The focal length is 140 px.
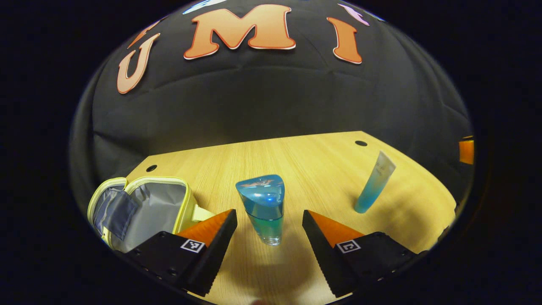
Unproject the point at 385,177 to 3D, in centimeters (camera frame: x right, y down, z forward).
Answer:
(17.0, 3.8, 14.4)

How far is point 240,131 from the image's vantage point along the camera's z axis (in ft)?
1.64

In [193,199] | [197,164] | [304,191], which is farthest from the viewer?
[197,164]

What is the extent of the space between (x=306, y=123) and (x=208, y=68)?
0.44m

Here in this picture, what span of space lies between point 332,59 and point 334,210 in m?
0.58

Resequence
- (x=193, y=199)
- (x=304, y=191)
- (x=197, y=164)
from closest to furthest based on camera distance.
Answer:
1. (x=193, y=199)
2. (x=304, y=191)
3. (x=197, y=164)

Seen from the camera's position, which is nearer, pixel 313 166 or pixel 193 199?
pixel 193 199

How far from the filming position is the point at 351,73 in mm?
402

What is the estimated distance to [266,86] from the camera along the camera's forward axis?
1.344ft

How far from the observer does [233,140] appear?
0.52 metres

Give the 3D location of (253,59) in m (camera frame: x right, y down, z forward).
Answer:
(-0.057, -0.357, 0.340)

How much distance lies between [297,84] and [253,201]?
1.545 feet

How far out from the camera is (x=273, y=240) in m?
0.15

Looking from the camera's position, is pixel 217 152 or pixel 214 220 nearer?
pixel 214 220

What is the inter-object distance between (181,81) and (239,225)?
1.696ft

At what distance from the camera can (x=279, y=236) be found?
14.9 centimetres

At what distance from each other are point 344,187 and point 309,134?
334 mm

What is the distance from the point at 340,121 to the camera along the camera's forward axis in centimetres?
53.8

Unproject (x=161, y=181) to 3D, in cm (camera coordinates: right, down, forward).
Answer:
(-23.5, 6.7, 22.0)

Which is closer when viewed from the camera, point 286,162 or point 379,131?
point 286,162

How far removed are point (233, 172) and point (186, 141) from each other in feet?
0.94

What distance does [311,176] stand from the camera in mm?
334

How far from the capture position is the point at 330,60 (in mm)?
365
